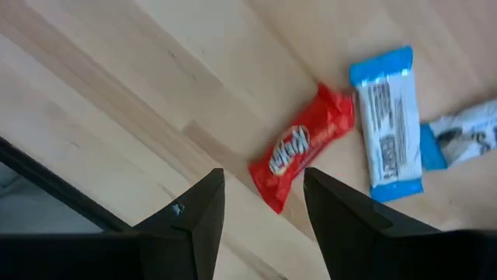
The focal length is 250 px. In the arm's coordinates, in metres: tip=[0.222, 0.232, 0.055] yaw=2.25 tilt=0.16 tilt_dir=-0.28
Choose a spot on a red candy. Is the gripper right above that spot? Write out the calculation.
Red candy: pixel (323, 121)
Going straight down, the gripper lands at: (276, 128)
Error right in the picture ~ 0.026 m
Error up in the picture ~ 0.013 m
Picture right, in the arm's axes = (cos(yaw), sin(yaw)) = (cos(2.25), sin(2.25)) = (-0.628, 0.778)
Picture up, in the arm's axes = (-sin(yaw), cos(yaw)) = (-0.778, -0.628)
Move = error right * picture right + error up * picture up = 0.026 * (-0.628, 0.778) + 0.013 * (-0.778, -0.628) = (-0.026, 0.012) m
Goal = tip + move = (0.222, 0.232) + (-0.026, 0.012) = (0.196, 0.244) m
Distance to move = sqrt((-0.026)**2 + 0.012**2) = 0.029 m
Lined up (within 0.02 m)? 0.029 >= 0.02, so no
